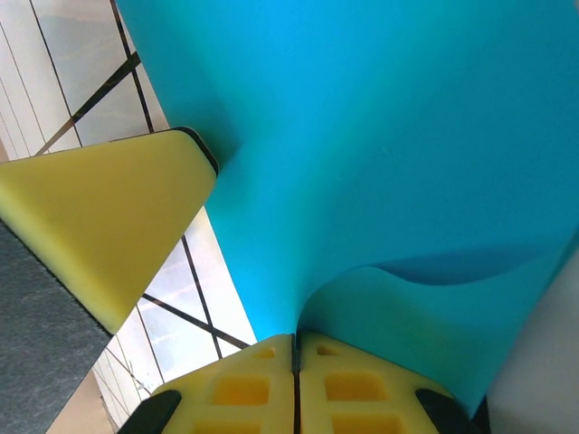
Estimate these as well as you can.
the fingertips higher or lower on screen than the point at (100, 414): higher
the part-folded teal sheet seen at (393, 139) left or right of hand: right
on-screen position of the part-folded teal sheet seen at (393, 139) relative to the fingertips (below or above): above
